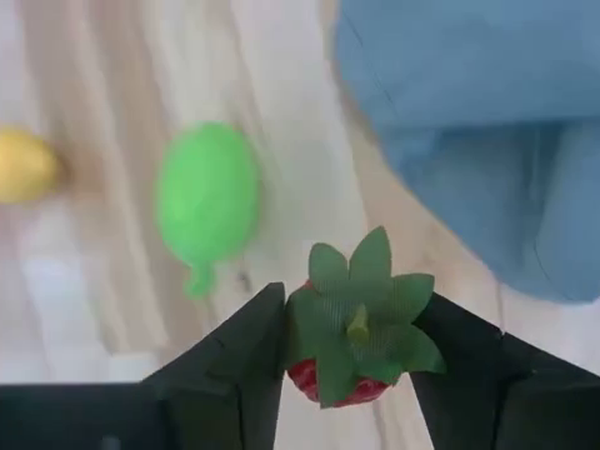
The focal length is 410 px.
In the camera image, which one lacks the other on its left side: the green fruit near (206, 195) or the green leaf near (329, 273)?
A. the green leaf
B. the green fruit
B. the green fruit
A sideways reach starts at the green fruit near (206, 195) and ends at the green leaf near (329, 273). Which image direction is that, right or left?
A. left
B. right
B. right
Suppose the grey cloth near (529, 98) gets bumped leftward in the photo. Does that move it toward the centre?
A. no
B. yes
B. yes
